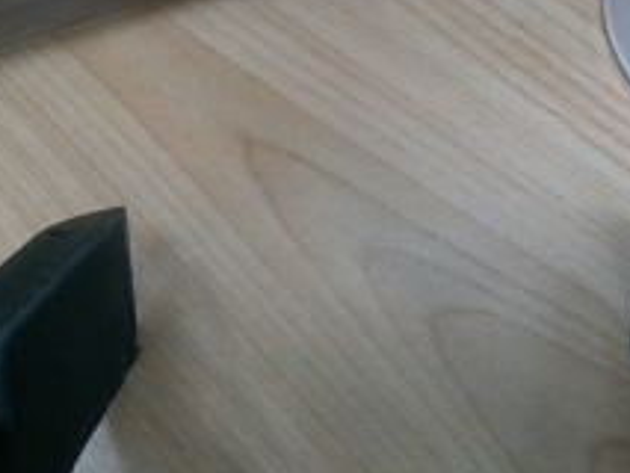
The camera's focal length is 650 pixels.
* **the surface at (397, 10) behind the surface at (223, 459) (depth) (centimeters):** 3.9
* **the surface at (332, 25) behind the surface at (291, 362) (depth) (centimeters):** 3.1
* **the surface at (249, 54) behind the surface at (584, 273) (depth) (centimeters):** 2.2
* **the surface at (125, 193) depth value (centimeters):** 11.4
* **the surface at (223, 459) to the surface at (125, 193) dist (centimeters):** 4.9
